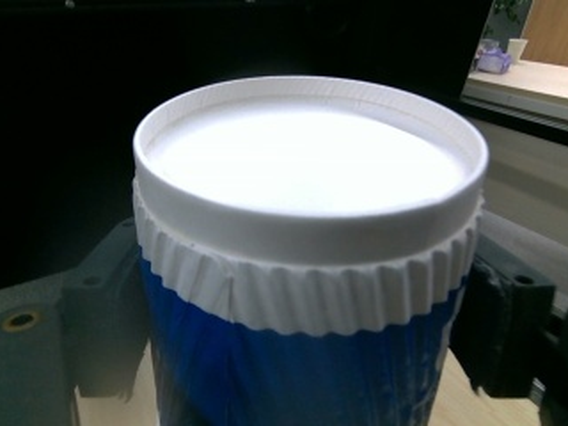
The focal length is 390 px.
depth reading for pixel (464, 394)	1.6ft.
camera-to-pixel (197, 70) distance	3.9ft.
depth reading for pixel (364, 22)	4.4ft.
far object pixel (538, 205) vs pixel (462, 63)	Pixel (538, 205).
lens-to-pixel (22, 254) distance	4.0ft.
